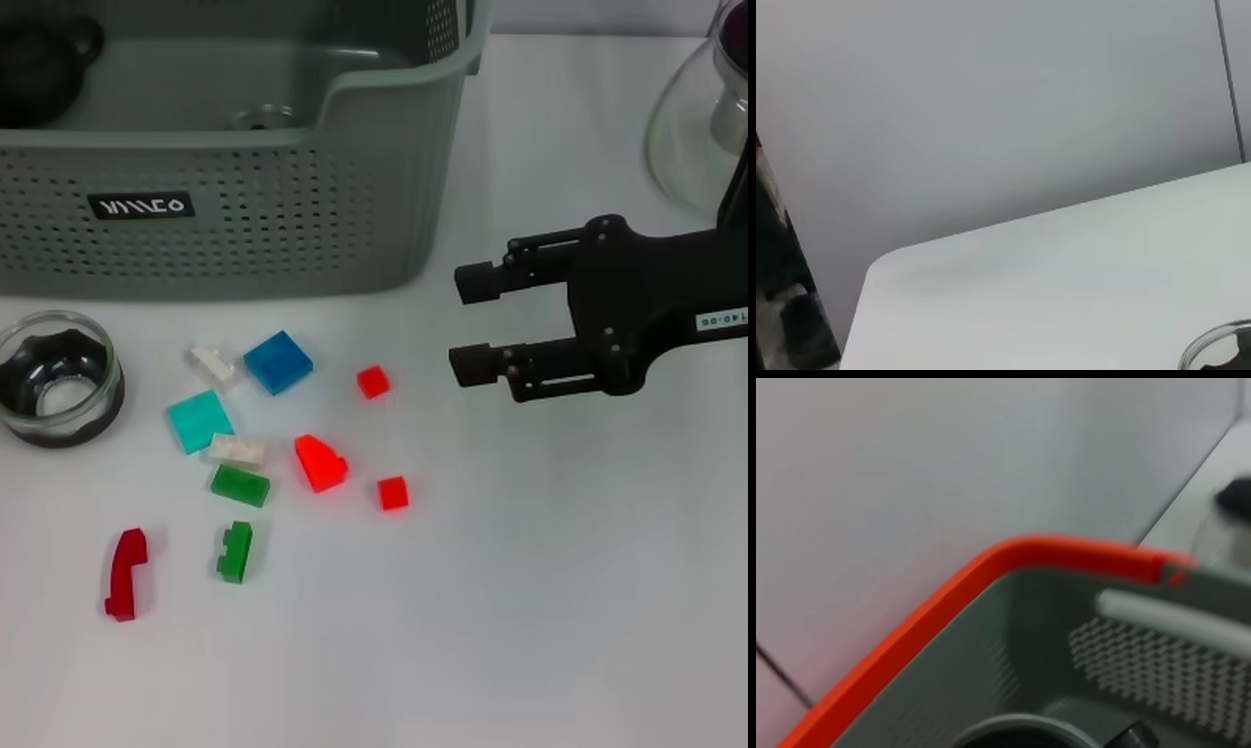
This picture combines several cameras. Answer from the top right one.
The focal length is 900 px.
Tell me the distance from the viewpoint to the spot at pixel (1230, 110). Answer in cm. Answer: 76.5 cm
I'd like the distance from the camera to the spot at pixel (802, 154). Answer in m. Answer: 0.780 m
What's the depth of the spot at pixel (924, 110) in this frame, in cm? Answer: 76.4 cm
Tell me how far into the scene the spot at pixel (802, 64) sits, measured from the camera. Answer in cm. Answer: 75.0 cm
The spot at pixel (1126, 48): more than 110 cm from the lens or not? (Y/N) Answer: N
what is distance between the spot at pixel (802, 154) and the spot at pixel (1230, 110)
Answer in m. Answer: 0.364 m
